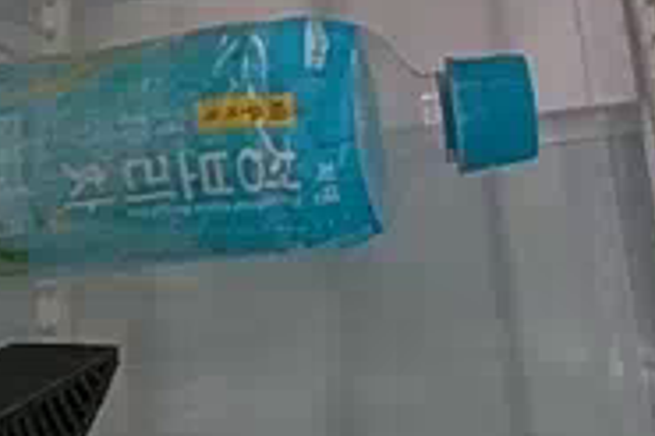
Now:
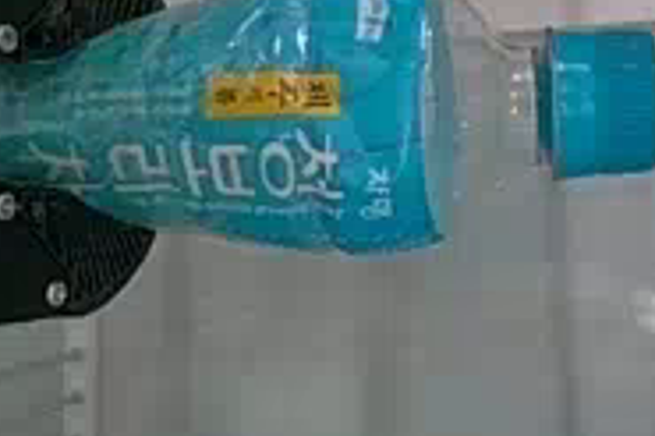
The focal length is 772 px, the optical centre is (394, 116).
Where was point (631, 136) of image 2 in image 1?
moved
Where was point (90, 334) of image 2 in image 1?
hidden
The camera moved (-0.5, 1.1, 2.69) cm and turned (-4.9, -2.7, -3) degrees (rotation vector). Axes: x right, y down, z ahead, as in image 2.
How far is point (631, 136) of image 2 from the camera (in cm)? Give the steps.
Same point in image 1: it moved, so can't triangulate
Depth by eye ≈ 15.3 cm
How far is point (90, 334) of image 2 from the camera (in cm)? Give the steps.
Same point in image 1: hidden, so can't triangulate
Depth by eye ≈ 32.2 cm
